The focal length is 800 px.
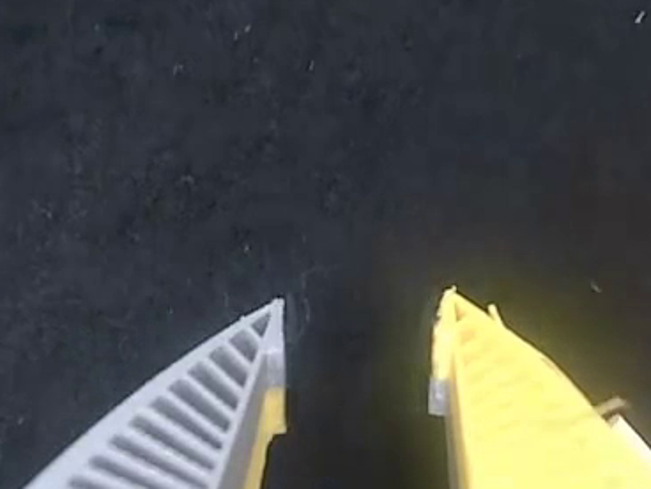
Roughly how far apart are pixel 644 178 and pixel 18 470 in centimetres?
13.4

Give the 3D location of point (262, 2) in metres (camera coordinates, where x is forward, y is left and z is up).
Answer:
(0.155, 0.012, 0.047)

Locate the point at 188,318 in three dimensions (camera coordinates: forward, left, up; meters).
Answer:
(0.149, 0.025, -0.013)

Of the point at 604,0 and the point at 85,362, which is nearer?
the point at 85,362

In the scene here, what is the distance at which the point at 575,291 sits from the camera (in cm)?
16.4

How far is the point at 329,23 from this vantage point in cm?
15.7

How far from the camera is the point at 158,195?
150 millimetres

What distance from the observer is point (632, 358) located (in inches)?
6.52

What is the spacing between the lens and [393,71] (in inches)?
6.28

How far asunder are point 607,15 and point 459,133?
0.145 ft

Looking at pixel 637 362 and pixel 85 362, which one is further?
pixel 637 362

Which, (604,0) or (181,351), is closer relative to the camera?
(181,351)

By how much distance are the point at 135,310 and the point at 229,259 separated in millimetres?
19

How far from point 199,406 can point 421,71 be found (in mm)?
83

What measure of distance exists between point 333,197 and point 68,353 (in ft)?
0.181

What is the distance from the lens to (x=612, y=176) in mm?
167

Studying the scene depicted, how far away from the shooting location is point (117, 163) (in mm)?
148

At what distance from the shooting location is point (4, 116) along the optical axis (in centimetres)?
14.6

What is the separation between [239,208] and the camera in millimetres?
152

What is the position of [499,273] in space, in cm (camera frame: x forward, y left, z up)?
(16.1, -3.5, -0.6)

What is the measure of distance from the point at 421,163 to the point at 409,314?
0.098ft
